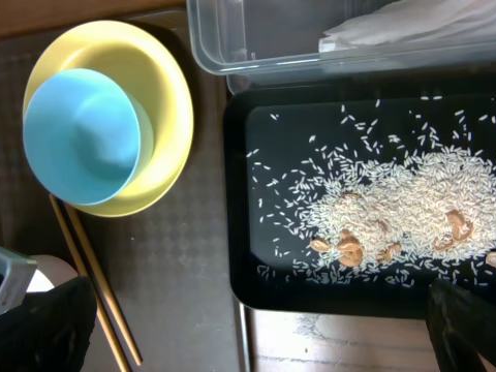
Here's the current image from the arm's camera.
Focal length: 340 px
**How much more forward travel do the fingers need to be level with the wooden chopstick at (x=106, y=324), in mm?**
195 mm.

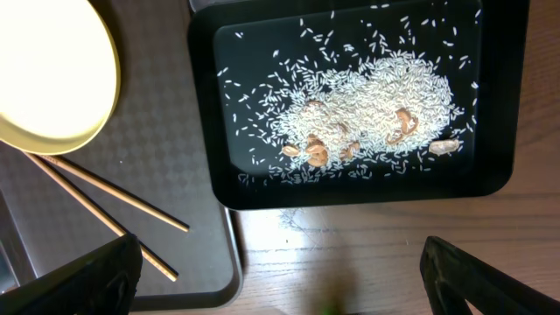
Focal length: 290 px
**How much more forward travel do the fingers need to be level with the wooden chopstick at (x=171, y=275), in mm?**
185 mm.

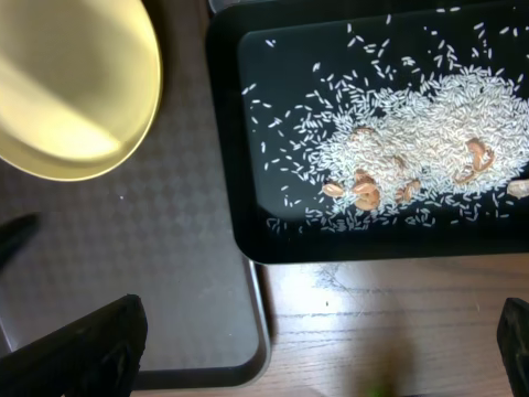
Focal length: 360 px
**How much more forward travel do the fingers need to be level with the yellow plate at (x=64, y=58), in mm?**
239 mm.

